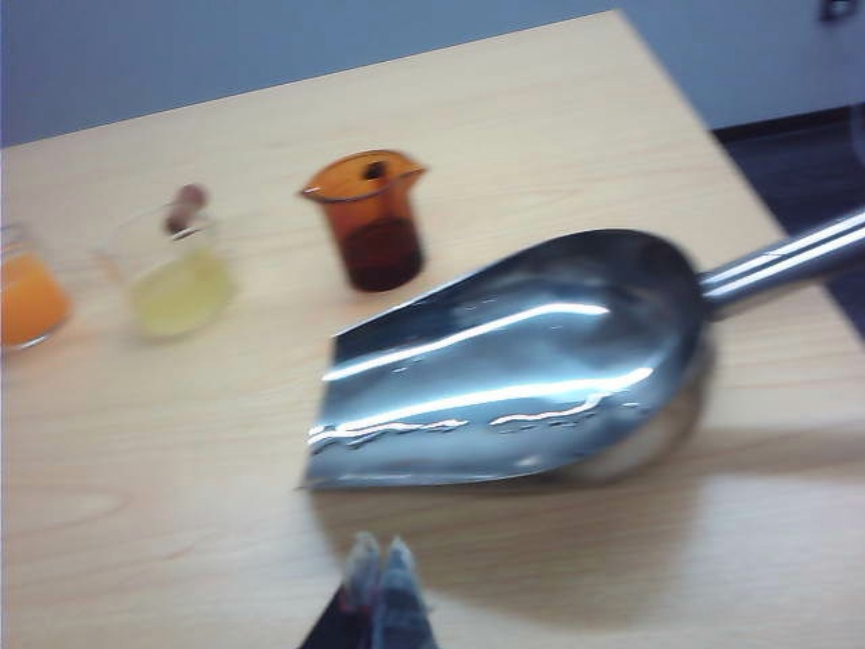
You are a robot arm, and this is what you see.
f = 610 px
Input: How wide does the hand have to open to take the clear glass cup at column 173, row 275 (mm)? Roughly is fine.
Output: 57 millimeters
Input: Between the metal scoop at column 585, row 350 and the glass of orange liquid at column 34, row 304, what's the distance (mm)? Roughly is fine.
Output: 336 millimeters
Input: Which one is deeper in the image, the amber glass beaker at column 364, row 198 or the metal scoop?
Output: The amber glass beaker
